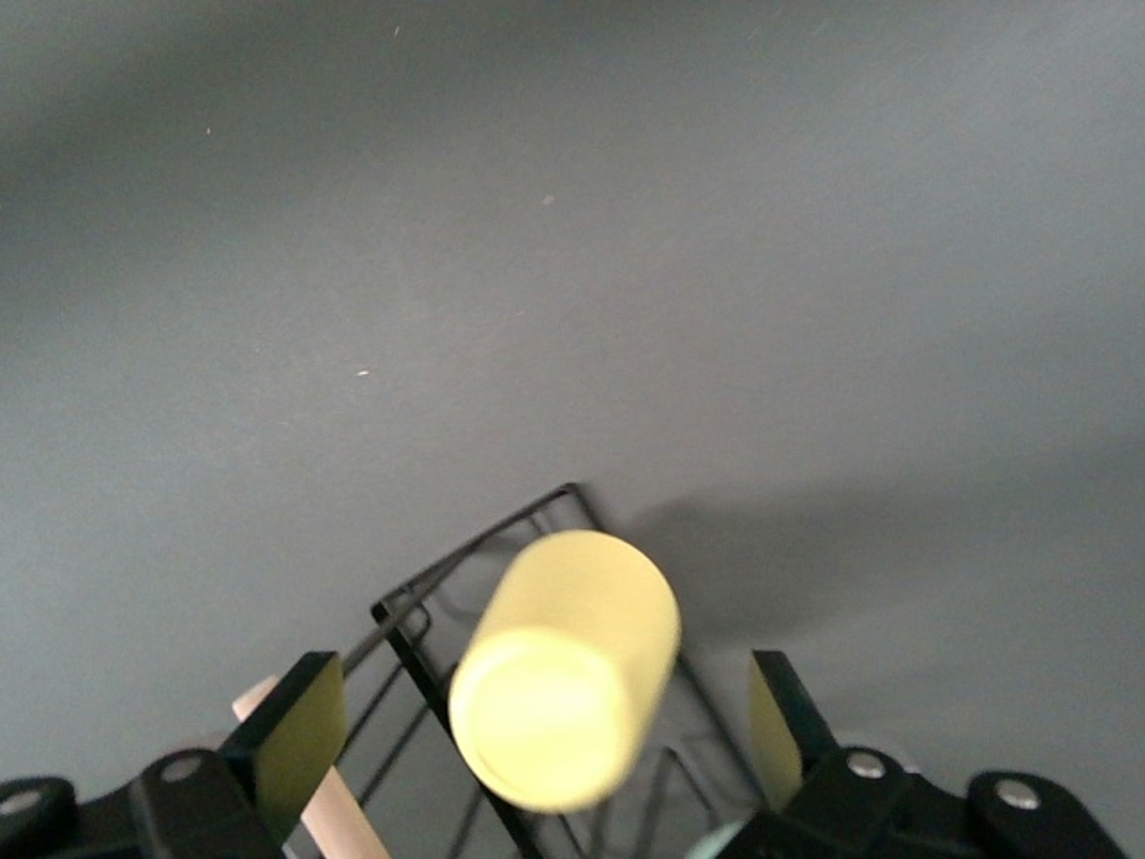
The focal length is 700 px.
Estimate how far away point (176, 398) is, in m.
0.385
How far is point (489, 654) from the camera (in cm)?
20.7
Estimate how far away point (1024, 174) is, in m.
0.298
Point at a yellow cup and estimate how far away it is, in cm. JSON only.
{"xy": [564, 666], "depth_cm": 20.1}
